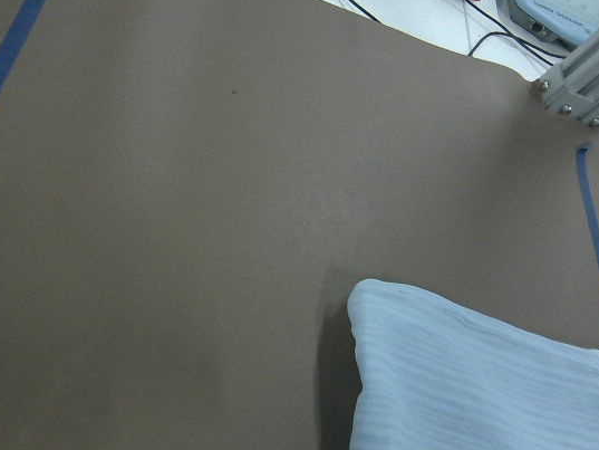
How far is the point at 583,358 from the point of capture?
321mm

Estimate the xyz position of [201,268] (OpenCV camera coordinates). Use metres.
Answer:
(-0.048, 0.021, 0.251)

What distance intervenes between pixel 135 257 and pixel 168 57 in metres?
0.131

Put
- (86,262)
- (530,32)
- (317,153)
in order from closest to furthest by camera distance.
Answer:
(86,262), (317,153), (530,32)

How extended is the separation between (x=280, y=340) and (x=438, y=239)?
128mm

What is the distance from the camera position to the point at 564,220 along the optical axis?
0.378 m

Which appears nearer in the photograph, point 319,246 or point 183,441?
point 183,441

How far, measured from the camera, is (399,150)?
1.134 ft

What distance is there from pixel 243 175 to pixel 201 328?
0.091 meters

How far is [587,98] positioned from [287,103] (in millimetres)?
251

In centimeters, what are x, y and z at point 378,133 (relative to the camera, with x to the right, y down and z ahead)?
(5.2, -6.0, 34.6)

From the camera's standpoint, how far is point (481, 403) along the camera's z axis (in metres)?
0.275

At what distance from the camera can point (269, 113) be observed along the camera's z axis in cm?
31.6

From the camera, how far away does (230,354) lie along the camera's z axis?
237 millimetres

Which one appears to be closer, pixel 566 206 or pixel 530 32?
pixel 566 206

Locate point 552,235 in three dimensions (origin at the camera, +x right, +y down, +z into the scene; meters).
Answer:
(0.174, 0.007, 0.365)

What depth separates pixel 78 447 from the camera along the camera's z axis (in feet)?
0.645

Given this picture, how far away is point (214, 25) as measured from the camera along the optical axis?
33.3cm

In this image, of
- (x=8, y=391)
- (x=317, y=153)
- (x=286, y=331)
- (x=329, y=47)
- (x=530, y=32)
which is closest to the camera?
(x=8, y=391)

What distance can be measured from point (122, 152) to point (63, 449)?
0.142 meters

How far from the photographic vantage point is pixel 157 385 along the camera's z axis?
0.219 meters

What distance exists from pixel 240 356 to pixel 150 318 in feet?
0.147

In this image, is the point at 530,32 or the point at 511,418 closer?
the point at 511,418
